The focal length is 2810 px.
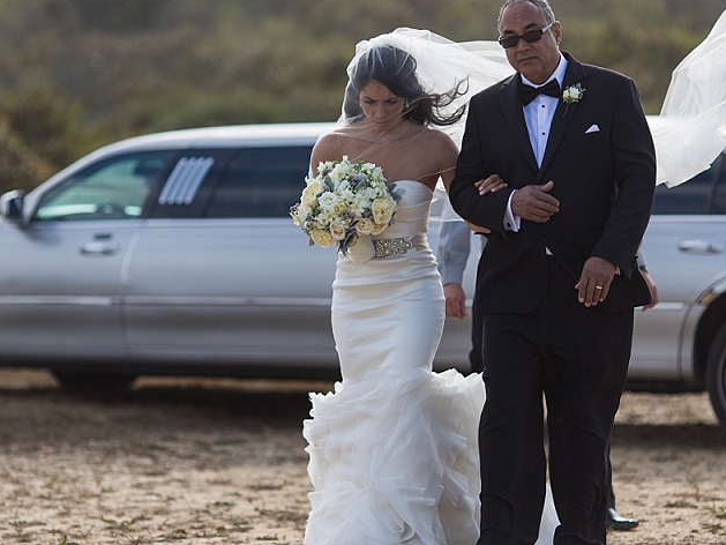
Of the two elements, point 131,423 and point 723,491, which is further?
point 131,423

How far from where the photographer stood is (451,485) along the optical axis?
9.61 metres

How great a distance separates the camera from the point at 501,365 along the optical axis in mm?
9195

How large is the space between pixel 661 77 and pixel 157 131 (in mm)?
8653

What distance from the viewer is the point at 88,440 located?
52.8 feet

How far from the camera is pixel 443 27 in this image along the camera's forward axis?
67.9 meters

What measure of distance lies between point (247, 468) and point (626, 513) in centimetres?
322

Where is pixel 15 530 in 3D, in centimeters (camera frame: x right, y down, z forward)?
(-141, 105, 1144)

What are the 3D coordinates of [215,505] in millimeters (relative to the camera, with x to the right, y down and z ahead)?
(-667, 1050, 12681)

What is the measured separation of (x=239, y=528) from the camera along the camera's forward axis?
11.6m

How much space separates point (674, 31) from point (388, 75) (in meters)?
42.6

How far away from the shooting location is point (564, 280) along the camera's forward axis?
9.06 m

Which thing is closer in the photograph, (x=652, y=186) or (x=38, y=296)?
(x=652, y=186)

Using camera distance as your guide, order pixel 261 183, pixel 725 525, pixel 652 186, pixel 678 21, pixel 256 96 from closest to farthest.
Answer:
pixel 652 186 → pixel 725 525 → pixel 261 183 → pixel 256 96 → pixel 678 21

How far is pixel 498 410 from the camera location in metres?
9.21

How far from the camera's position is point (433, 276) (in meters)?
10.0

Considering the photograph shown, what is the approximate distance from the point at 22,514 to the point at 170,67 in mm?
51928

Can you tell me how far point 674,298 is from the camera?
14544mm

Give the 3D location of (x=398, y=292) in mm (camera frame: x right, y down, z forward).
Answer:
(126, 71, 9899)

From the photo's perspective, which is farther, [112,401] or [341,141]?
[112,401]

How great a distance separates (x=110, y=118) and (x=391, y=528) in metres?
43.4

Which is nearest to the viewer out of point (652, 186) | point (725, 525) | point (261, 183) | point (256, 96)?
point (652, 186)

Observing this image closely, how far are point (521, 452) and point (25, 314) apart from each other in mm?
8573
